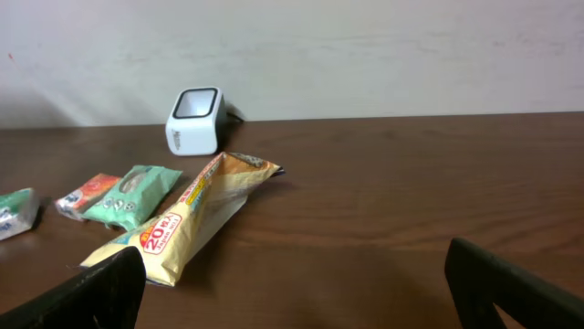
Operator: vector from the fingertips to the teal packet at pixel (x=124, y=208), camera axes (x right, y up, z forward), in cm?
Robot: (-19.9, -2.0, 26.1)
